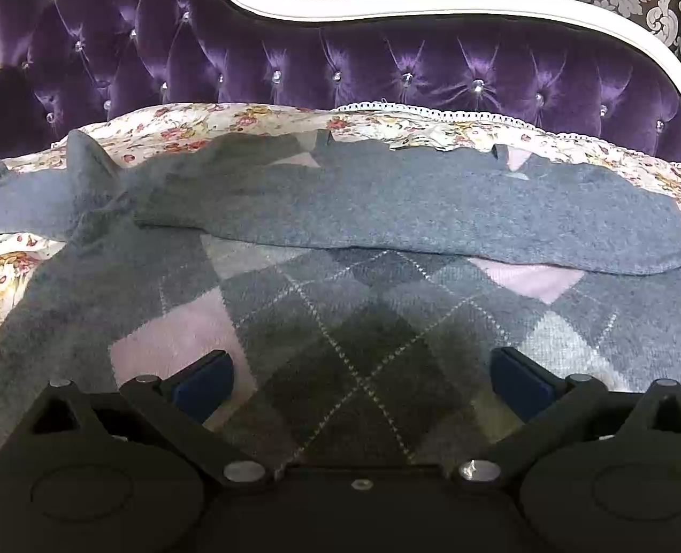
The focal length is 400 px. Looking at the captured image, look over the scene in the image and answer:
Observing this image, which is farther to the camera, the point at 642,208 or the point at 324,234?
the point at 642,208

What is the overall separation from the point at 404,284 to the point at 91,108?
1.984ft

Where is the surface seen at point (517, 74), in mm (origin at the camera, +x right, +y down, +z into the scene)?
(218, -252, 417)

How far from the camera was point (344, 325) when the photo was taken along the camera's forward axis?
143 mm

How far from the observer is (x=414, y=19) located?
17.09 inches

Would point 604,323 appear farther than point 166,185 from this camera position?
No

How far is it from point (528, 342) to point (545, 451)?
0.249 feet

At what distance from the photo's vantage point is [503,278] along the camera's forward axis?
16.9 cm

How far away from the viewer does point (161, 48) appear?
1.593ft

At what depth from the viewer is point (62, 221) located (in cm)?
22.4

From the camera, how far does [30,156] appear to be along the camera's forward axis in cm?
39.5

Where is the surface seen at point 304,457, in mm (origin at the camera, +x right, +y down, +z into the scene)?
(-10, 49, 101)

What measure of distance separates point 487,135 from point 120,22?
55.6cm

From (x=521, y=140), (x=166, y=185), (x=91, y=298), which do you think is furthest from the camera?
(x=521, y=140)

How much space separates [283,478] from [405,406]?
0.209 feet

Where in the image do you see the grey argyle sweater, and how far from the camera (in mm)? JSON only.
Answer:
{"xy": [359, 317], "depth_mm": 145}

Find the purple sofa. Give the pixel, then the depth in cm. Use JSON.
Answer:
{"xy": [413, 71], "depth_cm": 45.5}

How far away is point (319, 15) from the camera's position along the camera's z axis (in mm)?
470

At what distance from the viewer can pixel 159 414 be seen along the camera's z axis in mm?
73
